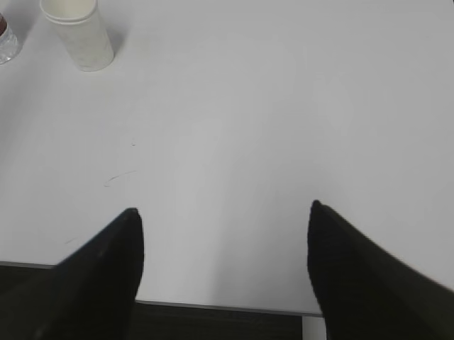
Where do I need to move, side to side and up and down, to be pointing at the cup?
left by 16.4 centimeters and up by 3.6 centimeters

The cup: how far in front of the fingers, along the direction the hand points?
34.1 centimeters

